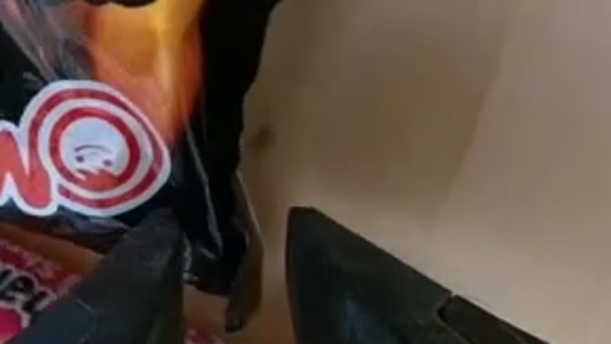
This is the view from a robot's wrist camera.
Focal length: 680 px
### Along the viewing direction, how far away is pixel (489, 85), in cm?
11.1 cm

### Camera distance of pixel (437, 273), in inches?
4.8 in

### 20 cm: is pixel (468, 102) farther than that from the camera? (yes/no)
no

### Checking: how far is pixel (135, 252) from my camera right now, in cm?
8.4 cm

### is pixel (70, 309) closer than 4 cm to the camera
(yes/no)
no

